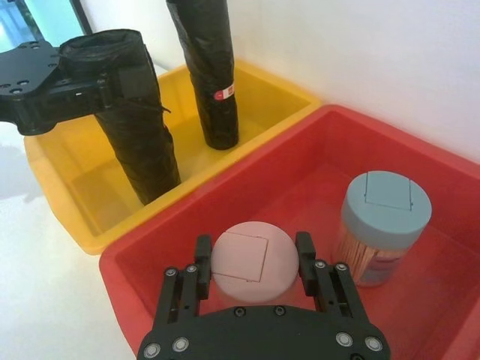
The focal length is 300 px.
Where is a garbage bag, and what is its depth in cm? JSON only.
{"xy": [136, 130], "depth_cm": 22.4}
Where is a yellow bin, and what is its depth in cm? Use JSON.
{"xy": [91, 195], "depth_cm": 31.2}
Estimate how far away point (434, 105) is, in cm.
23.2
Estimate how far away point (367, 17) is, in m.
0.233
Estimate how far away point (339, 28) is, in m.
0.255
